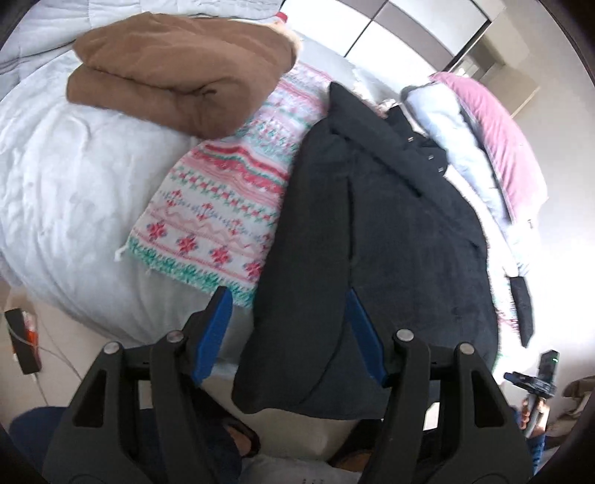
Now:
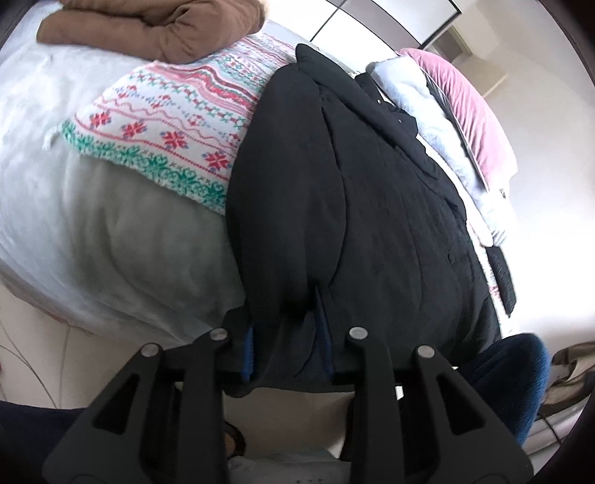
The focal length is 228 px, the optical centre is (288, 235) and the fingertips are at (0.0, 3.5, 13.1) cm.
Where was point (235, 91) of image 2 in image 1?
[268, 174]
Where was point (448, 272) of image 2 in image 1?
[447, 328]
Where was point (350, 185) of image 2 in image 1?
[360, 273]
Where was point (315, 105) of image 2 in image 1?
[340, 178]
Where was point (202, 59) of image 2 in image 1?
[237, 131]
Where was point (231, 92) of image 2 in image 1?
[264, 177]
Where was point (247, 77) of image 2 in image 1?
[279, 146]
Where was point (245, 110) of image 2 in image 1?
[277, 198]
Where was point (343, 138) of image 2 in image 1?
[363, 212]
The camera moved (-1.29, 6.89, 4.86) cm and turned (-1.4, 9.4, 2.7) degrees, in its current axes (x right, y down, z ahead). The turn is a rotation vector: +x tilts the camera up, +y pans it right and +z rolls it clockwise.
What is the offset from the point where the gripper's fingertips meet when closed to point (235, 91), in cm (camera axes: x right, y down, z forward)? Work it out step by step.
Same point in image 1: (268, 174)
Lens distortion: too large to triangulate
Estimated depth ≈ 18.0 cm
Right of the camera ≈ -5.0 cm
Down from the camera ≈ -13.7 cm
Offset = (right, down, depth) - fingertips = (-5.0, -13.7, 18.0) - (0.0, 3.5, 13.1) = (-5.0, -17.2, 4.9) cm
Between the fingers? no
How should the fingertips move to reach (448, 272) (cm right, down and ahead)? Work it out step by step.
Same point in image 1: (447, 328)
Lens distortion: too large to triangulate
Estimated depth ≈ 22.5 cm
Right of the camera ≈ 19.5 cm
Down from the camera ≈ 4.4 cm
Offset = (right, down, depth) - fingertips = (19.5, 4.4, 22.5) - (0.0, 3.5, 13.1) = (19.5, 0.9, 9.4) cm
Between the fingers? no
